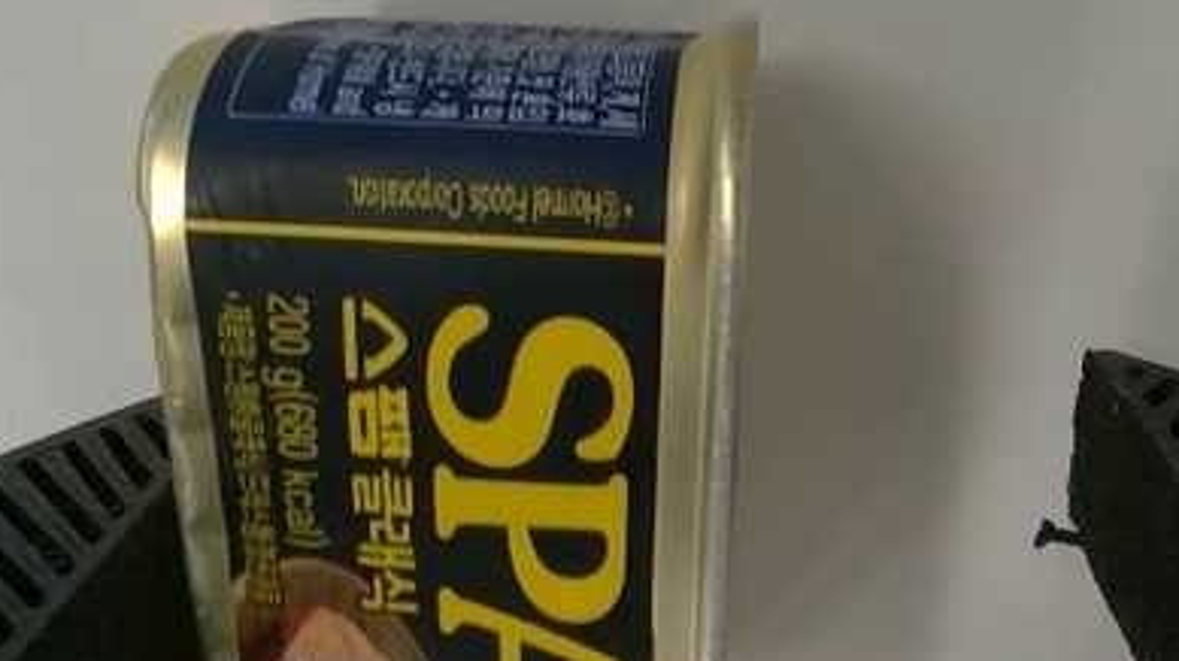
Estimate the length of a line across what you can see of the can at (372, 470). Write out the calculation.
Real size ≈ 5.0 cm
Edges: (173, 460), (730, 488)
Size in pixels = √((730 − 173)² + (488 − 460)²) = 558 px
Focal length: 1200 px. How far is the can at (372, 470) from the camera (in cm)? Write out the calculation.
Distance = focal length × real size / size in pixels = 1200 × 5.0 / 558 = 10.8 cm
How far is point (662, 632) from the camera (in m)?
0.112
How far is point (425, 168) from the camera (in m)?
0.099
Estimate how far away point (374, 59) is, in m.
0.104
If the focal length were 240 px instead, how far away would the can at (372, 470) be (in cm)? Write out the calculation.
Distance = focal length × real size / size in pixels = 240 × 5.0 / 558 = 2.2 cm
